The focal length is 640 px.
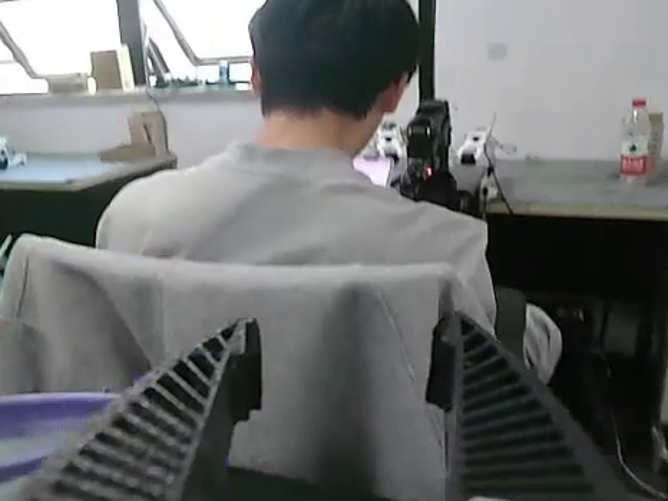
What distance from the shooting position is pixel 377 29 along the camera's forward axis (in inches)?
26.55

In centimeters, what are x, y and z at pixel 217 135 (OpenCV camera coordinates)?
(-43.5, -43.0, 238.6)

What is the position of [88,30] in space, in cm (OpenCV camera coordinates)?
(-96.2, -86.2, 249.9)

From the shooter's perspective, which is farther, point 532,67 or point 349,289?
point 532,67

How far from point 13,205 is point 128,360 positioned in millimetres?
1717

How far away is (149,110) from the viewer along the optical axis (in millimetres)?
2442

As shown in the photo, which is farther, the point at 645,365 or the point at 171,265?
the point at 645,365

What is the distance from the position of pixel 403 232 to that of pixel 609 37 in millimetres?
1449

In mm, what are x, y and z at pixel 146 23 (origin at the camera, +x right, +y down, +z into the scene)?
(-697, -847, 2377)

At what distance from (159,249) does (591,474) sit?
59.1 centimetres

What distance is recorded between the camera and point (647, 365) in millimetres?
1578

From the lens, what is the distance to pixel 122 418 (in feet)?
0.329

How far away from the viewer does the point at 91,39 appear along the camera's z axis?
8.213 ft

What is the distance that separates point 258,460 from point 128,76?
7.146ft

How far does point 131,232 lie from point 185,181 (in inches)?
3.16

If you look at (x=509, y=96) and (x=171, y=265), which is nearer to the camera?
(x=171, y=265)

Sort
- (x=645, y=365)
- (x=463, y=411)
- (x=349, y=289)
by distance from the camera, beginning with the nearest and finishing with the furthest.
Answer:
1. (x=463, y=411)
2. (x=349, y=289)
3. (x=645, y=365)

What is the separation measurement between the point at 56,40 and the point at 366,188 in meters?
2.361

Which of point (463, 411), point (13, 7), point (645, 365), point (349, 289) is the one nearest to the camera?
point (463, 411)

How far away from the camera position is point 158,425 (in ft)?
0.328

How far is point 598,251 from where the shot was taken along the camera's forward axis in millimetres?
1548

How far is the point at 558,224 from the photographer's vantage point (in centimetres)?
156.4

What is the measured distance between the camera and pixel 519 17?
185.0 cm
